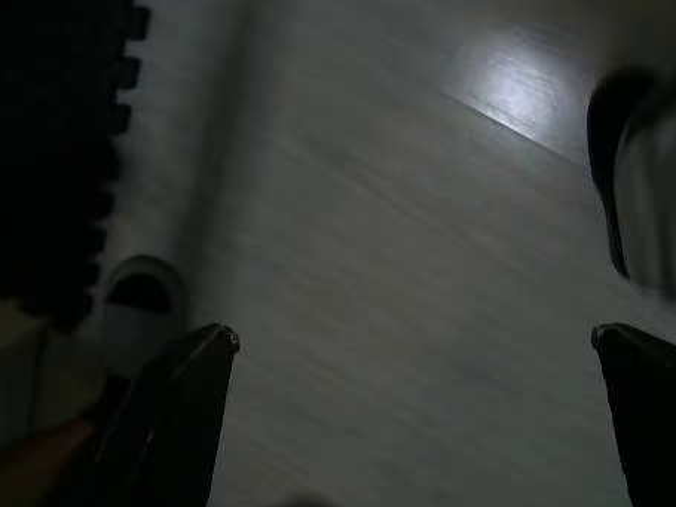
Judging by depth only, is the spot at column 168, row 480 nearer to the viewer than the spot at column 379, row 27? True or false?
true

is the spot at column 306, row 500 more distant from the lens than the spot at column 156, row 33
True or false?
true

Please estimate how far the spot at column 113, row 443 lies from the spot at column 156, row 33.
~60.6 cm

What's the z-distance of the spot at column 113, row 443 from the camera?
~7.4 cm

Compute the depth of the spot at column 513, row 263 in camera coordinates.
~57.9 cm

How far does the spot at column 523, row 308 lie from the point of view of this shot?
~58.7 cm

